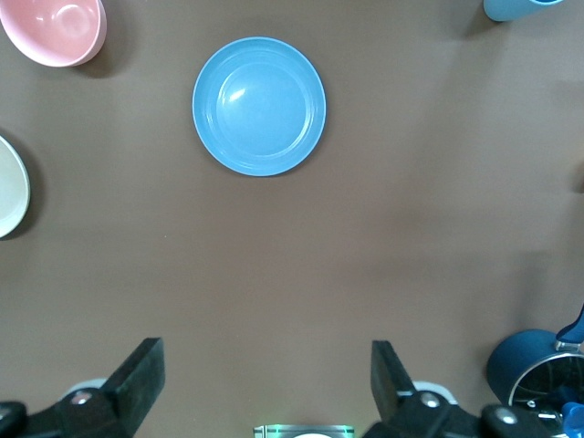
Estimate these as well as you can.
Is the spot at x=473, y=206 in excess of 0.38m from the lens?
Yes.
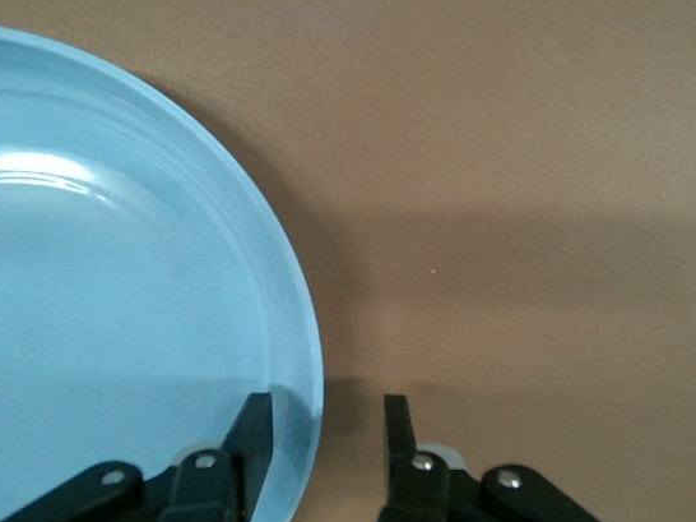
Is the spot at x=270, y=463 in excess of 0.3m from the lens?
No.
